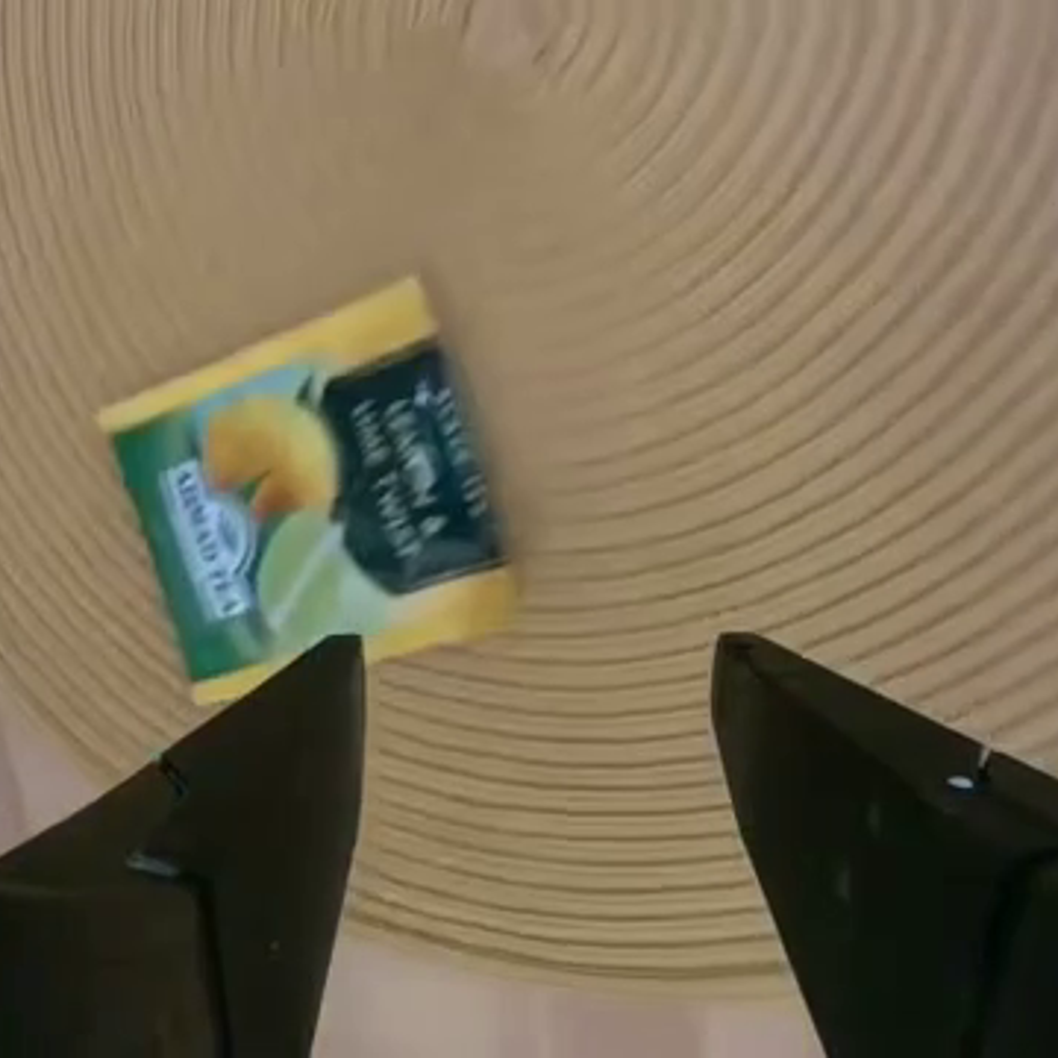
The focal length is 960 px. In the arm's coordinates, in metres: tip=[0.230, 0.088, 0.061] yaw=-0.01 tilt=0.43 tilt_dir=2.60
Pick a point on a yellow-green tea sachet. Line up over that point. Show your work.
Yellow-green tea sachet: pixel (301, 454)
Going straight down, the gripper lands at: (660, 581)
Gap right in the image ~ -0.069 m
Gap up in the image ~ 0.020 m
Image right, in the arm's axes = (cos(yaw), sin(yaw)) = (cos(-0.01), sin(-0.01)) = (1.000, -0.010)
Image up, in the arm's axes = (-sin(yaw), cos(yaw)) = (0.010, 1.000)
Move = gap right * image right + gap up * image up = -0.069 * (1.000, -0.010) + 0.020 * (0.010, 1.000) = (-0.069, 0.021) m
New position = tip + move = (0.230, 0.088) + (-0.069, 0.021) = (0.161, 0.109) m
Distance to move = sqrt((-0.069)**2 + 0.021**2) = 0.072 m
Lined up before the move (within 0.02 m)? 0.072 >= 0.02, so no
